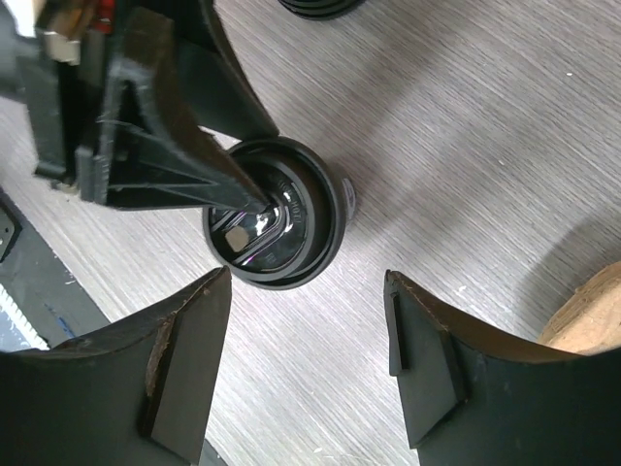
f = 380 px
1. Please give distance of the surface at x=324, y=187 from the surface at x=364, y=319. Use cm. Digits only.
14.2
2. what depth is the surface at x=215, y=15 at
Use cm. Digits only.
16.1
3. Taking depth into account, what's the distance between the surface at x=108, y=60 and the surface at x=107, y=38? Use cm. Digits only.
1.0
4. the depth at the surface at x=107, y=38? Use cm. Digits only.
11.2
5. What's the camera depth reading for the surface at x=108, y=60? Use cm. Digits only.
12.0
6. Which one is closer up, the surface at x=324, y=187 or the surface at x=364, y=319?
surface at x=324, y=187
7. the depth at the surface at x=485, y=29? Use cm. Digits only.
24.9
